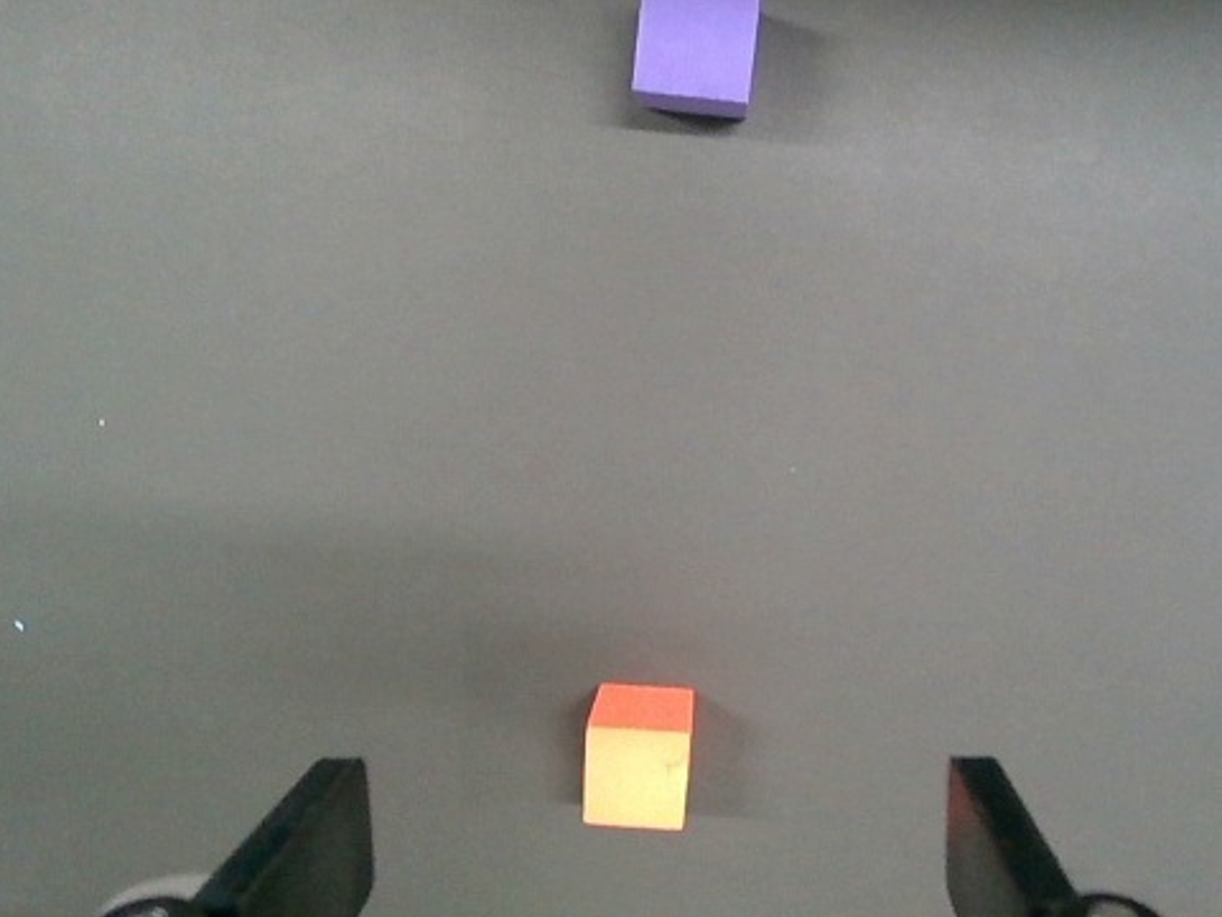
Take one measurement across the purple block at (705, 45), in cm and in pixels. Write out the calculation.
True size ≈ 6.2 cm
Edge pixels: (637, 38), (756, 51)
Size in pixels = √((756 − 637)² + (51 − 38)²) = 120 px
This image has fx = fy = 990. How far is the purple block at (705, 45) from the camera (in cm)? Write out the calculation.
Depth = focal length × true size / size in pixels = 990 × 6.2 / 120 = 51.1 cm
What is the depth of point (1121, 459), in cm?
59.5
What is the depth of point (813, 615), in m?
0.618
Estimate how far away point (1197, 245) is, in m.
0.571
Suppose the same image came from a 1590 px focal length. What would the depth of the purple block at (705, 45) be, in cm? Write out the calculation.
Depth = focal length × true size / size in pixels = 1590 × 6.2 / 120 = 82.2 cm
